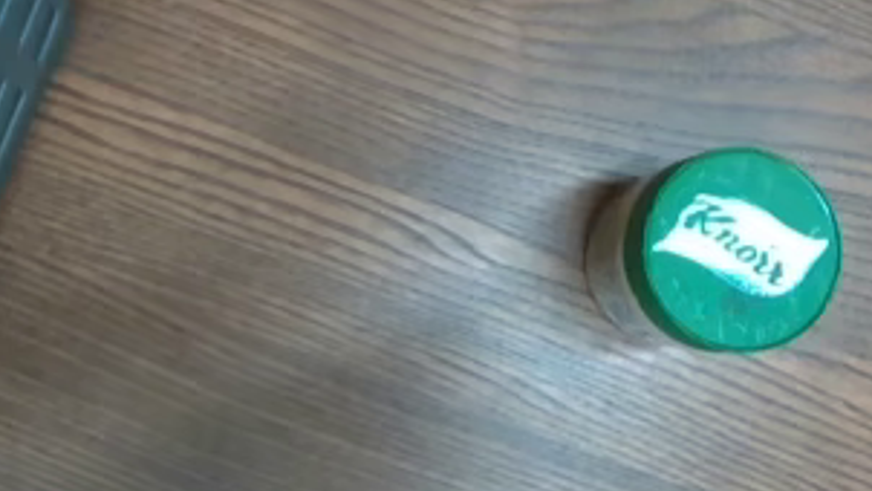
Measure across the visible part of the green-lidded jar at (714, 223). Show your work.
Real size ≈ 6.3 cm
Endpoints: (714, 151), (714, 350)
Apparent size = 350 - 151 = 199 px
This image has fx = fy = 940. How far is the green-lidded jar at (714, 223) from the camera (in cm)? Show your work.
Distance = focal length × real size / apparent size = 940 × 6.3 / 199 = 29.8 cm
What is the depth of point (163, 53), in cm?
36.7
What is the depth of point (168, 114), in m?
0.366
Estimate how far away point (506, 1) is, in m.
0.382
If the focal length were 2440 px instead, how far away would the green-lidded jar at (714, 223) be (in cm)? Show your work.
Distance = focal length × real size / apparent size = 2440 × 6.3 / 199 = 77.2 cm
